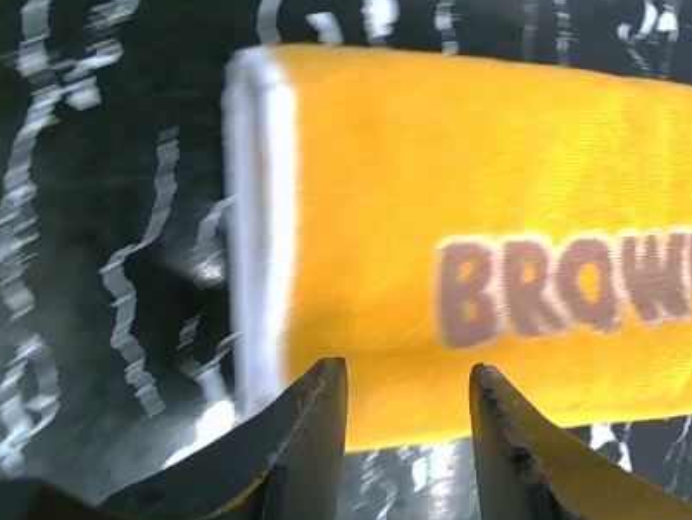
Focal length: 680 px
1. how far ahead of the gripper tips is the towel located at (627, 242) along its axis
Around 3.3 inches to go.
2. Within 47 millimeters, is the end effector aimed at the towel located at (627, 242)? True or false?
False
